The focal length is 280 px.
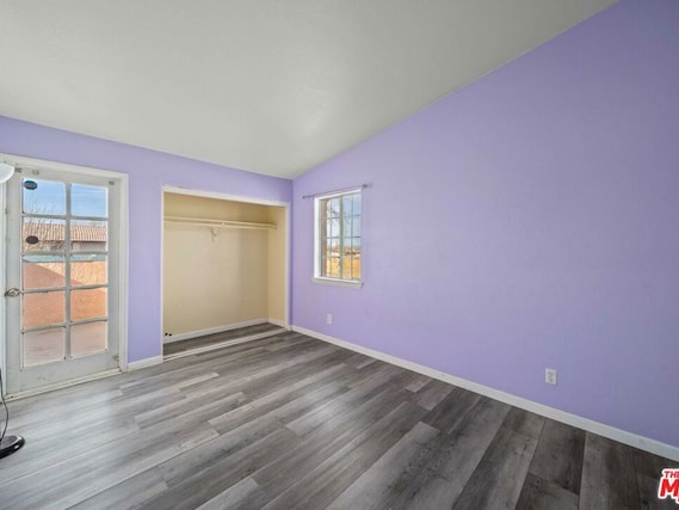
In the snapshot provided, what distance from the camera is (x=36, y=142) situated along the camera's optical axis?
8.11 ft

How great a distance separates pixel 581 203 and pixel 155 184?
4050 mm

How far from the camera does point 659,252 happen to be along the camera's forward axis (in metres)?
1.96

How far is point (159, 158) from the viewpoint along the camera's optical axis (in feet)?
10.4

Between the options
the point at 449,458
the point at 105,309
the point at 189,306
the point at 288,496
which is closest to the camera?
the point at 288,496

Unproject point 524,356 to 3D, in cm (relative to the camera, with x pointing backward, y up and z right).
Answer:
(-248, -87, 159)

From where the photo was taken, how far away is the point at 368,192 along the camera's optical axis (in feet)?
11.8

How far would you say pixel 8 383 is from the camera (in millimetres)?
2405

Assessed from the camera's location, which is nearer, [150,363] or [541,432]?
[541,432]

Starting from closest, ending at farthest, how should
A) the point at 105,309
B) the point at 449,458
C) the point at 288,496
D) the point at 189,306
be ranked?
the point at 288,496 < the point at 449,458 < the point at 105,309 < the point at 189,306

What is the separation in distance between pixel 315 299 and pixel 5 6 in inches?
147

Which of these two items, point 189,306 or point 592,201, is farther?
point 189,306

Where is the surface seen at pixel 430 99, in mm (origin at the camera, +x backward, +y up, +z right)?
(-2937, 1594, 927)

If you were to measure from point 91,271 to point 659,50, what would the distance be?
4.96m

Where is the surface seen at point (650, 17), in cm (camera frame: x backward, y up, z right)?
(-197, 161, 211)

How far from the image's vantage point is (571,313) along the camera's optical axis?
2.28 meters

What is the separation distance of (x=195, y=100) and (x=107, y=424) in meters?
2.68

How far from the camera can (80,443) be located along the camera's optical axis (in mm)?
1892

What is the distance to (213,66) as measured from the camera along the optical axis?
6.86 ft

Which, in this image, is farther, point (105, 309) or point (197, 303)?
point (197, 303)

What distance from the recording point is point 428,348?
306cm

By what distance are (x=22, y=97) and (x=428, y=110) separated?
3.54m

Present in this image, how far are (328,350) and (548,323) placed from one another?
2.41m
